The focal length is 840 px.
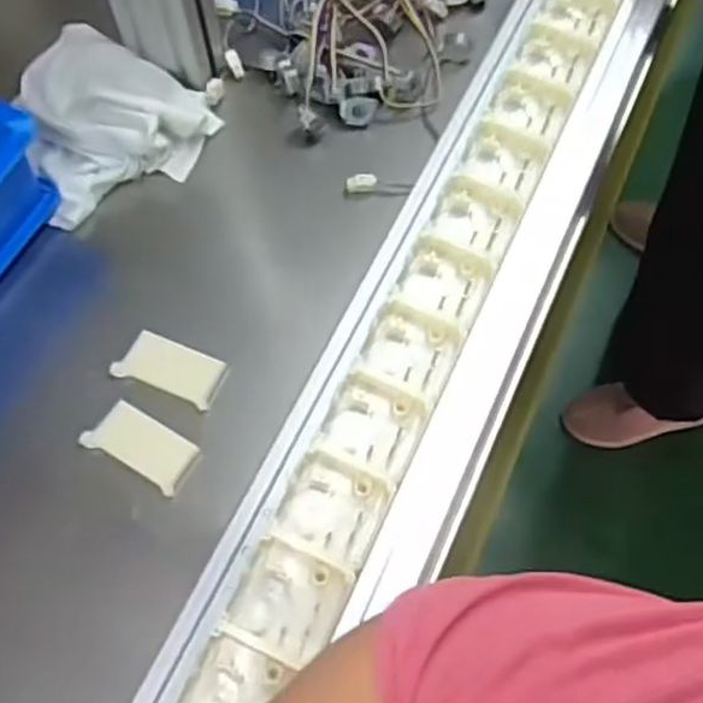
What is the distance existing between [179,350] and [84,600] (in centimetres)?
18.2

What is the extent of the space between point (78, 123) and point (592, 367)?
1.046 meters

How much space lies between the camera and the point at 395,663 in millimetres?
305

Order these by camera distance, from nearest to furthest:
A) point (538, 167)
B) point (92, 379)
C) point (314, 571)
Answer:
point (314, 571) < point (538, 167) < point (92, 379)

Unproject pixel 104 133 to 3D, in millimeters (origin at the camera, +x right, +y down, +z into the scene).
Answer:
(-210, -186, 704)

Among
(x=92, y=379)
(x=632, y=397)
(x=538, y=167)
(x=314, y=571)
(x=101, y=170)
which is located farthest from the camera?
(x=632, y=397)

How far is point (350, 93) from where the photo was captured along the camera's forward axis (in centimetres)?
72.2

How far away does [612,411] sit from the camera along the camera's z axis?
4.563 ft

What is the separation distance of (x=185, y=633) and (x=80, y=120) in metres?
0.462

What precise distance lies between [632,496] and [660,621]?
124.9 centimetres

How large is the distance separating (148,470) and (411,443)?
0.217 m

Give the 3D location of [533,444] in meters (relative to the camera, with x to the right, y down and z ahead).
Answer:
(0.327, 0.166, 1.505)

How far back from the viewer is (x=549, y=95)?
0.561m

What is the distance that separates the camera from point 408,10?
0.753m

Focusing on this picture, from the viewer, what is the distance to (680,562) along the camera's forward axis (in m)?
1.373

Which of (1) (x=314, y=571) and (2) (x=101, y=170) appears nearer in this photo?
(1) (x=314, y=571)

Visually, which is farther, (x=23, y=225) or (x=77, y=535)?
(x=23, y=225)

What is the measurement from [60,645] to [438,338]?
1.068ft

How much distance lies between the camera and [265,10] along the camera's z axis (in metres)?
0.801

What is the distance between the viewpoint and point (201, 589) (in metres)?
0.427

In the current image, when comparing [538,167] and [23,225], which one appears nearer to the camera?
[538,167]

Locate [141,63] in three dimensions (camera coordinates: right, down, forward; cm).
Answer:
(-18.8, -25.9, 73.9)

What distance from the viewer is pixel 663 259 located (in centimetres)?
110.9
